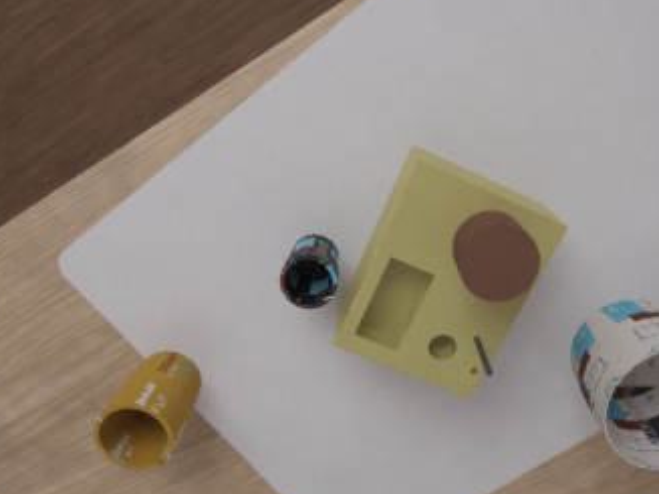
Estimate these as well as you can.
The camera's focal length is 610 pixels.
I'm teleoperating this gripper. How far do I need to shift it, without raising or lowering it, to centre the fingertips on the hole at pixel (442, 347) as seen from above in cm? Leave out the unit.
15.0
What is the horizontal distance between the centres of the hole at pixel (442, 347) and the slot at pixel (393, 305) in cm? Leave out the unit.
5.2
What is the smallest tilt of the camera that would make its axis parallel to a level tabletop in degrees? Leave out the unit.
73
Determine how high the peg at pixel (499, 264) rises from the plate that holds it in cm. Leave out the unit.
4.1
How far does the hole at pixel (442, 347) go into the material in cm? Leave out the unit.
2.2
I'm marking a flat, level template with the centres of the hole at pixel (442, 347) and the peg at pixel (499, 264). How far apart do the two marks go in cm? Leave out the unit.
8.7
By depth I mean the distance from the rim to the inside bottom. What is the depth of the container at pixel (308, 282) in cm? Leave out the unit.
5.7
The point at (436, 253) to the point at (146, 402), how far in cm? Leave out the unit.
25.3
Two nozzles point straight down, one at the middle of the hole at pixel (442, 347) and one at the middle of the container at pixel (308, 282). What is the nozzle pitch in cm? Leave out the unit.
11.5
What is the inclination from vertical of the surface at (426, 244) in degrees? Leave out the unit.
90
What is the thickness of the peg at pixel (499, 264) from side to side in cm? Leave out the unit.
5.4
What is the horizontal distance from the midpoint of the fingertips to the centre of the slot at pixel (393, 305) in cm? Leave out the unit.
10.3
